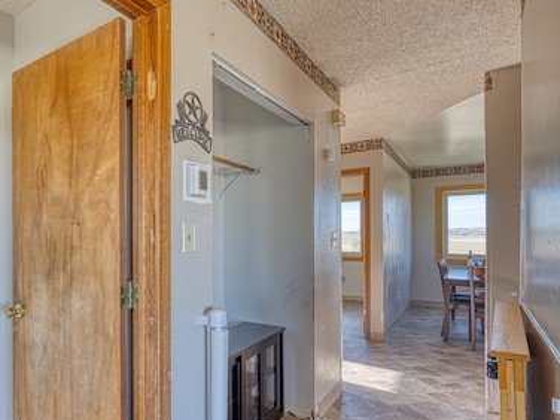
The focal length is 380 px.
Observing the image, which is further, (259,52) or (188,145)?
(259,52)

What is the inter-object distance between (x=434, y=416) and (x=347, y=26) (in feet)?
8.50

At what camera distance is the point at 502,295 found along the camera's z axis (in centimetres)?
293

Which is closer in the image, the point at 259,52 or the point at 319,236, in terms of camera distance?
the point at 259,52

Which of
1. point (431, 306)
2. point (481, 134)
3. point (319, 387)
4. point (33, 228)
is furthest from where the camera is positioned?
point (431, 306)

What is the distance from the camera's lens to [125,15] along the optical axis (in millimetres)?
1285

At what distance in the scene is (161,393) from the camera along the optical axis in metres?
1.21

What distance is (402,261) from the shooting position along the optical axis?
638 cm

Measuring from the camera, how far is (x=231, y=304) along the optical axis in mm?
2898

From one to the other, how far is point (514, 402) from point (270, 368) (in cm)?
169

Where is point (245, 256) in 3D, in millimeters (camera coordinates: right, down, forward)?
(-286, 357, 2877)

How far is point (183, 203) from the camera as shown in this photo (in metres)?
1.38

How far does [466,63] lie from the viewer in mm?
3013

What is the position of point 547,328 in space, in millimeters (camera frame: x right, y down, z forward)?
(739, 346, 1260)

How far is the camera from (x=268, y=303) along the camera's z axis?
2790mm

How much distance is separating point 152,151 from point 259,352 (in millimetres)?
1612

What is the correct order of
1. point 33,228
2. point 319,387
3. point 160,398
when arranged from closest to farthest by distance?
point 160,398 → point 33,228 → point 319,387

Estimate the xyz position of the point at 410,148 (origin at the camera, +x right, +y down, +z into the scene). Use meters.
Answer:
(1.69, -0.82, 5.81)

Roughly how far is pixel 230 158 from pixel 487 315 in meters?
2.18

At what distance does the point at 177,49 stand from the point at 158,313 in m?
0.94

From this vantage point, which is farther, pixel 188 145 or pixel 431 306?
pixel 431 306

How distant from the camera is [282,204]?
276cm

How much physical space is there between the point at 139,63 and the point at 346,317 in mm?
5468
